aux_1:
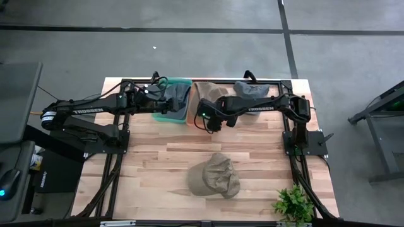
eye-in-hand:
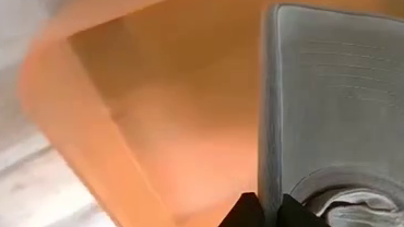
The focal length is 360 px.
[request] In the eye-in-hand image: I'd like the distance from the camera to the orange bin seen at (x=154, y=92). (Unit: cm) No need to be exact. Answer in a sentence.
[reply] The orange bin seen at (x=154, y=92) appears at a camera distance of 19 centimeters.
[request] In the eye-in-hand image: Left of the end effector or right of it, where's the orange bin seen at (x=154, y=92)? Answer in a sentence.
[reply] The orange bin seen at (x=154, y=92) is positioned to the gripper's left.
